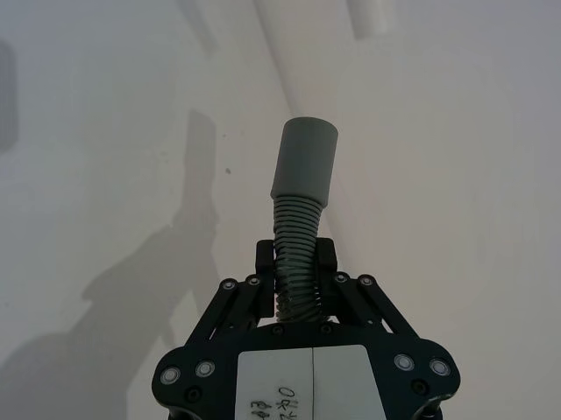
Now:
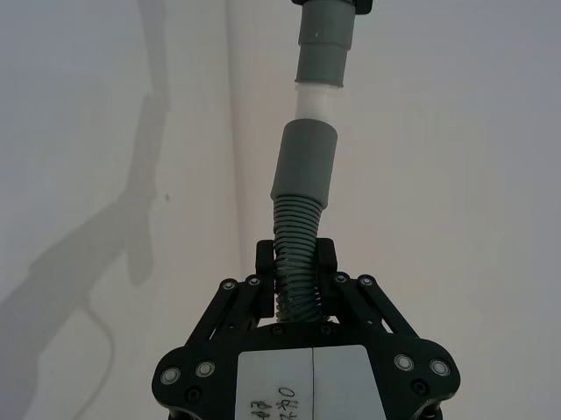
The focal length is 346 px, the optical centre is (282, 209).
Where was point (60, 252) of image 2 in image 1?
[134, 279]
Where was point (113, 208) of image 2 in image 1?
[169, 217]
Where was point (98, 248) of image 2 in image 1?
[169, 261]
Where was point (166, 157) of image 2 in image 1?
[203, 141]
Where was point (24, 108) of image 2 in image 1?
[42, 156]
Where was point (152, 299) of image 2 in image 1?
hidden
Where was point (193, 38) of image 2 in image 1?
out of view
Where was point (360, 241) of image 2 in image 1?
[442, 154]
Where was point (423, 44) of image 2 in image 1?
out of view
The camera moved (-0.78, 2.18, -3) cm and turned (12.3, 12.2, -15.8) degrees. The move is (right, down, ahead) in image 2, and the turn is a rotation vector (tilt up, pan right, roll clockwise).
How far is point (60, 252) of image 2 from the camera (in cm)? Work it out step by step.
Same point in image 1: (134, 279)
Lens distortion: small
With the camera's turn undone = (134, 279) rotated by (-12.3, -12.2, 15.8) degrees = (-5, 311)
Disparity in x = -5 − 60 = -65 px
Pixels from centre = -5 − 282 = -287 px
Depth = (focal length × move right − pixels from centre × move ahead) ÷ disparity = (346 × (-0.78) − (-287) × (-3)) ÷ (-65) = (-269.88 − 861) ÷ (-65) = -1130.88 ÷ (-65) = 17.4 cm
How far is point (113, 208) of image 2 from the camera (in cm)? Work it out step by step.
Same point in image 1: (169, 217)
Lens distortion: small
With the camera's turn undone = (169, 217) rotated by (-12.3, -12.2, 15.8) degrees = (69, 250)
Disparity in x = 69 − 113 = -44 px
Pixels from centre = 69 − 282 = -213 px
Depth = (focal length × move right − pixels from centre × move ahead) ÷ disparity = (346 × (-0.78) − (-213) × (-3)) ÷ (-44) = (-269.88 − 639) ÷ (-44) = -908.88 ÷ (-44) = 20.7 cm
